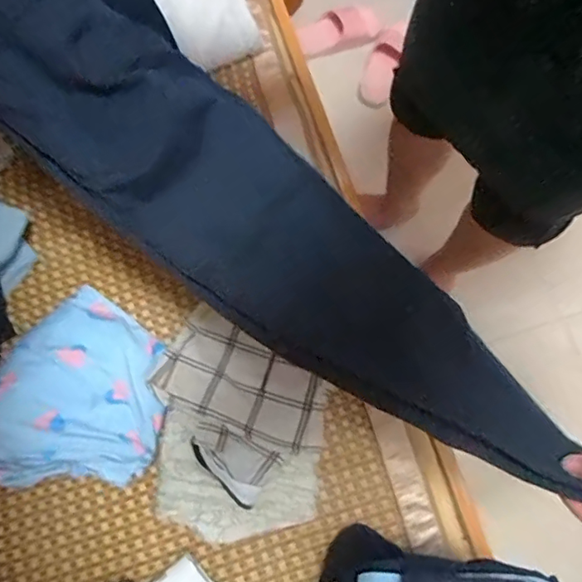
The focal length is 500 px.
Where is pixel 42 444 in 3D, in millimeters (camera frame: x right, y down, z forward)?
(-292, 180, 589)

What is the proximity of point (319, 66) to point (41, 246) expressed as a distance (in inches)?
32.17

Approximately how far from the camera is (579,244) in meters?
1.088

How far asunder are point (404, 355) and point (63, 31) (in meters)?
0.432

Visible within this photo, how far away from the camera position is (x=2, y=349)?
26.25 inches

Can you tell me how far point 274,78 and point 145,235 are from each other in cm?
44.6

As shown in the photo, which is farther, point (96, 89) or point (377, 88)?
point (377, 88)

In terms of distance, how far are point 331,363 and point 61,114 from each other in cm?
33.6

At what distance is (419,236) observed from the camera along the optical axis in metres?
1.118

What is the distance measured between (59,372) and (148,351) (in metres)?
0.112

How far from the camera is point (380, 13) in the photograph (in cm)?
118.9

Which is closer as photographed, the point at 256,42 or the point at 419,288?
the point at 419,288

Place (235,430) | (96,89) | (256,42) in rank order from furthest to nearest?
1. (256,42)
2. (235,430)
3. (96,89)

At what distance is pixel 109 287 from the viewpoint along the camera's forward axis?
2.255ft

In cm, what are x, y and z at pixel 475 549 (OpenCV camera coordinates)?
(23.7, 33.2, 68.1)

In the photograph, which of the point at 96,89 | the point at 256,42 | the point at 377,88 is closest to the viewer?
the point at 96,89

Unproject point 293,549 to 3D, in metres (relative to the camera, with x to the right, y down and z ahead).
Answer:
(0.002, 0.314, 0.634)

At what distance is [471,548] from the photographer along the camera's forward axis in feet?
2.203

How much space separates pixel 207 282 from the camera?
466mm

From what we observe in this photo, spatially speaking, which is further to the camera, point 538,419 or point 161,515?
point 161,515

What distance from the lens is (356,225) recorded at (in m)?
0.490

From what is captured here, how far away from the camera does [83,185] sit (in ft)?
1.459

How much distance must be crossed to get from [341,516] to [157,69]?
55.3 centimetres
